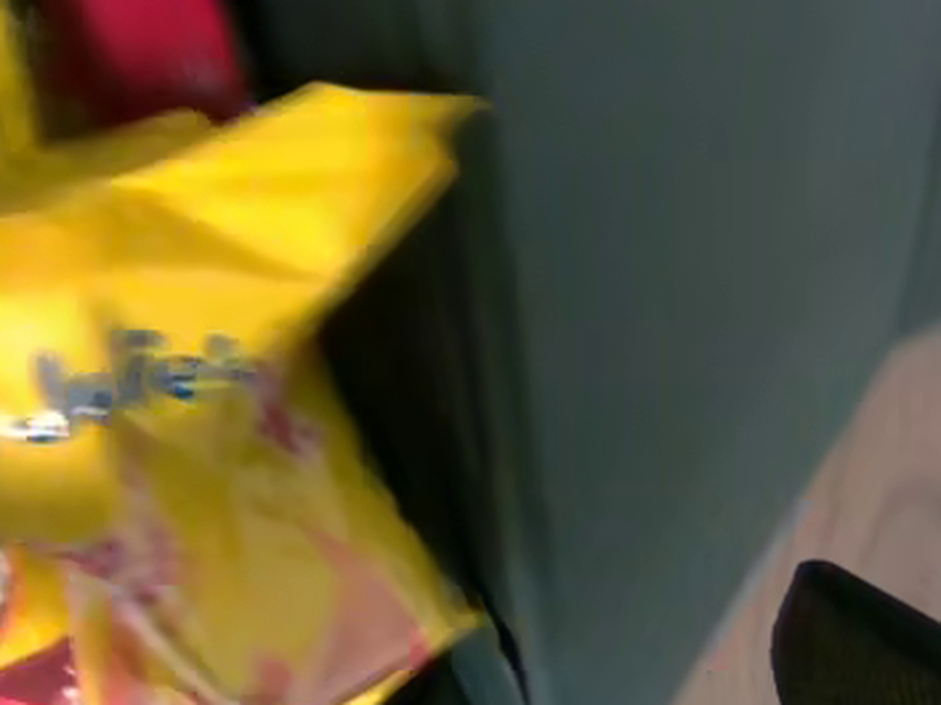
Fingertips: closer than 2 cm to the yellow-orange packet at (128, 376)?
nope
